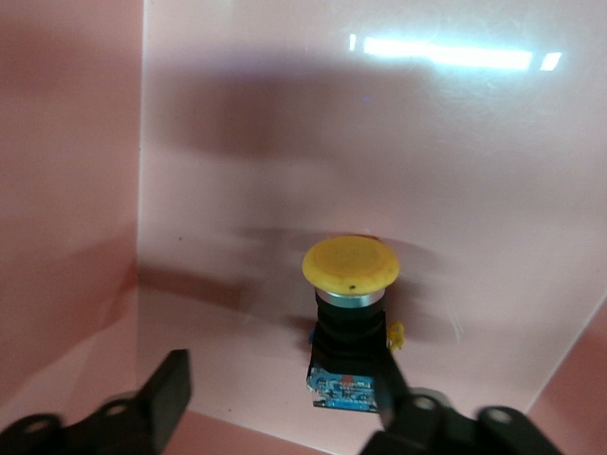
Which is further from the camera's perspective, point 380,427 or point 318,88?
point 380,427

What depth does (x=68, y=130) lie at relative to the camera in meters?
0.132

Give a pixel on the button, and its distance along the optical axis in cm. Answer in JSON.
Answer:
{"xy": [349, 284], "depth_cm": 13.9}

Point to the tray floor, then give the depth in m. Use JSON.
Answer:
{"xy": [236, 141], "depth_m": 0.159}

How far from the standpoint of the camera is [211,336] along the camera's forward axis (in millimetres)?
206

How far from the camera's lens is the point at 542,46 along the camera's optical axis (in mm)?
125

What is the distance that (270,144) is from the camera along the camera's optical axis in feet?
0.513

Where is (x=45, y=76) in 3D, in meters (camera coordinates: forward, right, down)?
(0.118, -0.084, -0.050)

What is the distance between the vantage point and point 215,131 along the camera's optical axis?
159mm

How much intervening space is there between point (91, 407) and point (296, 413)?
11.3 centimetres

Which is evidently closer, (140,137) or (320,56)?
(320,56)

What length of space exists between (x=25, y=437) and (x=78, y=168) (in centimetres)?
9.2

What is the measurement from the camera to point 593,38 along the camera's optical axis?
0.122 meters

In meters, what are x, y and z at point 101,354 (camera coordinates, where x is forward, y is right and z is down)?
(0.192, -0.108, 0.066)

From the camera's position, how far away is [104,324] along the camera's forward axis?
187mm

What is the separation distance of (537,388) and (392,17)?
18.2 cm

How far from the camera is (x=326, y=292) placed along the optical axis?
0.472ft

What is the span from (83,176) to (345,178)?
0.106 meters

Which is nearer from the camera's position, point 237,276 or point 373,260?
point 373,260
